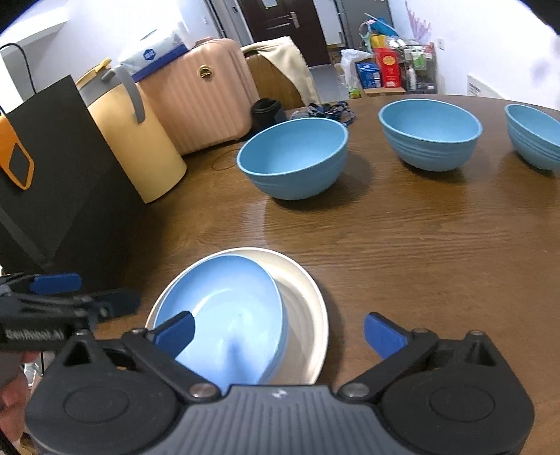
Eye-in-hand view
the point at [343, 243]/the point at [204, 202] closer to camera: the point at [343, 243]
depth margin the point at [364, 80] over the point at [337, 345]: 132.5 cm
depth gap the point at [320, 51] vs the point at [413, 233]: 330.8 cm
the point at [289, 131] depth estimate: 37.7 cm
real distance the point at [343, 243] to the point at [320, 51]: 489.4 cm
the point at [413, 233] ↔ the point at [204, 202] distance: 33.5 cm
